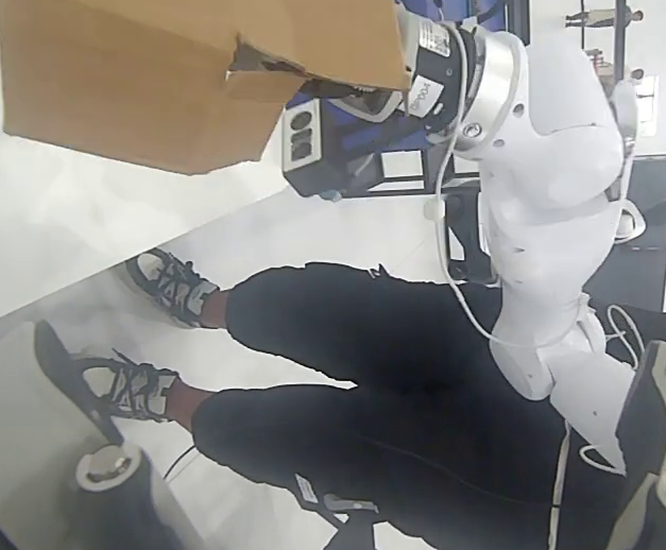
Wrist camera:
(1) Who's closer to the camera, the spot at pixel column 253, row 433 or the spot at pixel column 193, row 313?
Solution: the spot at pixel column 253, row 433
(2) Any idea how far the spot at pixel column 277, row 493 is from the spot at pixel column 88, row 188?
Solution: roughly 162.9 centimeters
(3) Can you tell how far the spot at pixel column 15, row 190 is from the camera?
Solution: roughly 37.8 centimeters
